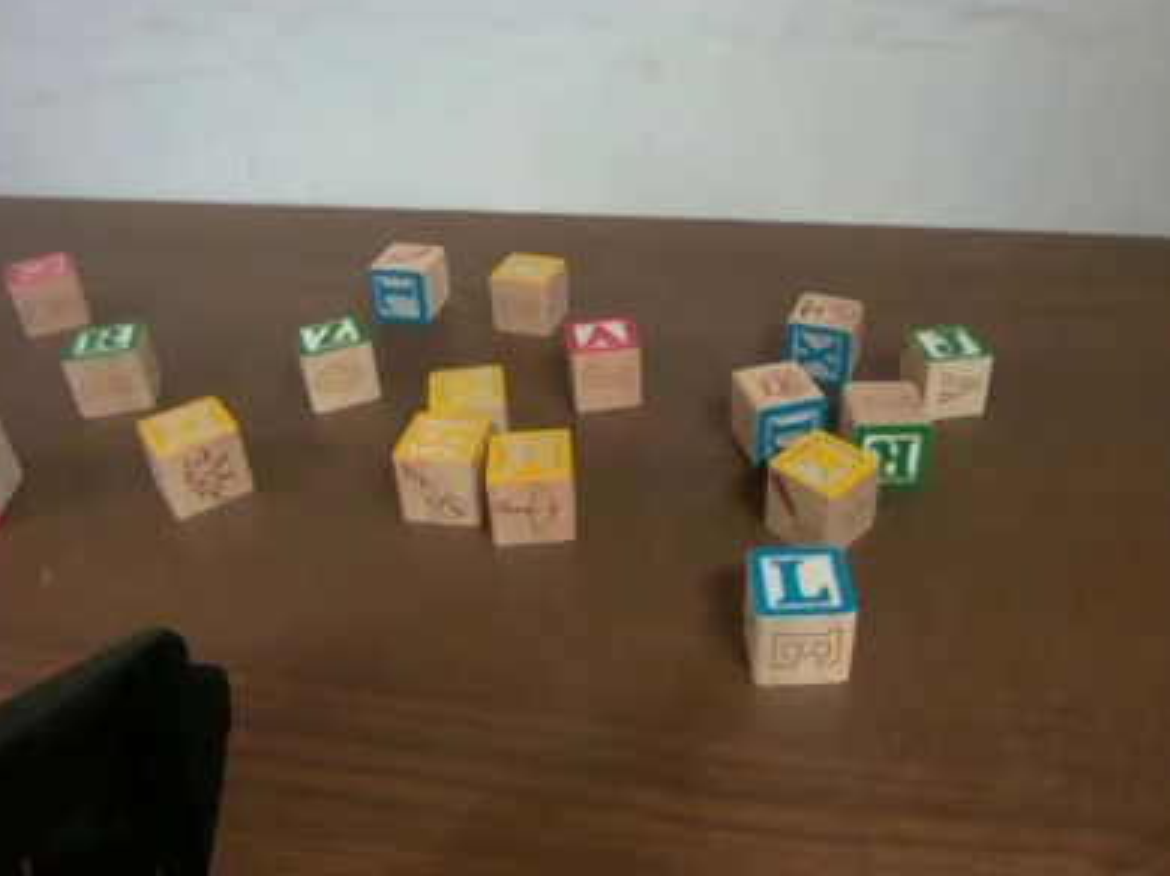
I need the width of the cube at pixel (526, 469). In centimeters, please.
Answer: 3.0
